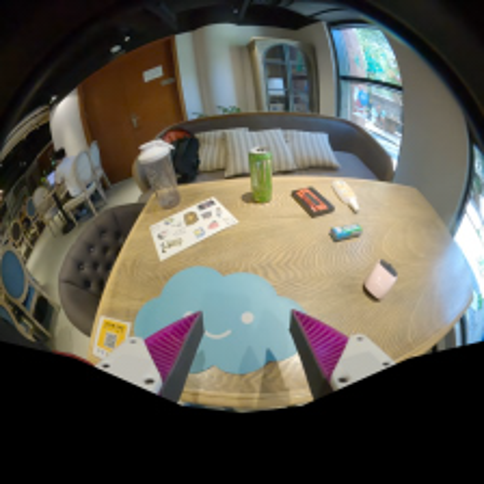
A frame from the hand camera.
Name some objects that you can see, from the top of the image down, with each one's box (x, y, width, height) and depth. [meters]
1. striped pillow: [194, 127, 54, 44], 1.295 m
2. striped pillow: [225, 130, 73, 47], 1.179 m
3. striped pillow: [283, 130, 56, 39], 1.140 m
4. black backpack: [171, 136, 30, 48], 1.175 m
5. clear plastic pitcher: [138, 140, 41, 70], 0.432 m
6. green can: [248, 147, 24, 56], 0.439 m
7. white bottle: [333, 179, 26, 33], 0.519 m
8. black and red box: [292, 186, 43, 32], 0.498 m
9. sticker sheet: [149, 197, 89, 62], 0.510 m
10. blue-green cylindrical battery: [331, 225, 32, 17], 0.394 m
11. blue cloud-shaped placemat: [134, 266, 171, 108], 0.298 m
12. yellow QR code card: [93, 315, 39, 44], 0.288 m

